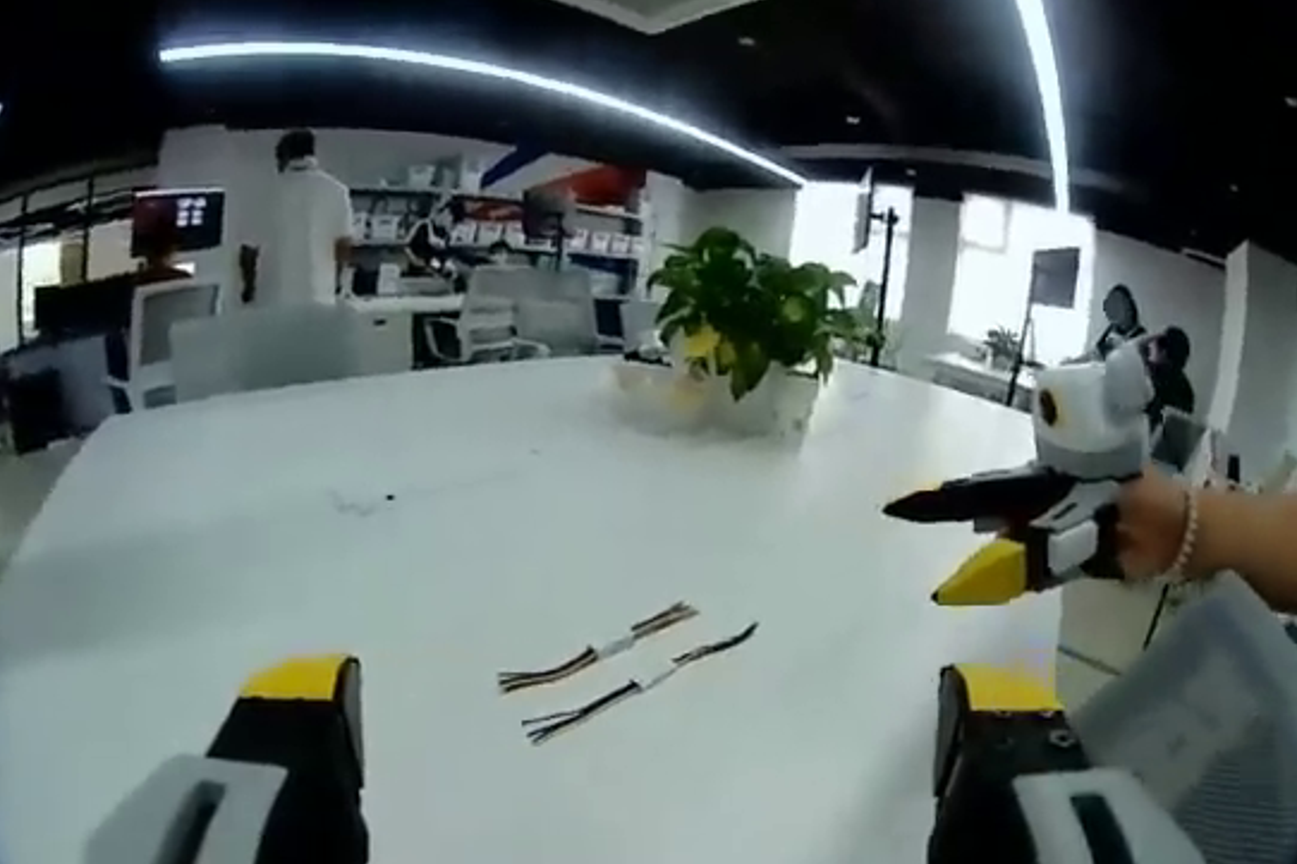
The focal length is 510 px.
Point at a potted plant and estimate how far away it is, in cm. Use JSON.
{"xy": [752, 319], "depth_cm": 73.7}
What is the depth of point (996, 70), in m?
2.184
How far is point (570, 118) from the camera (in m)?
4.688
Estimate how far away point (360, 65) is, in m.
2.965
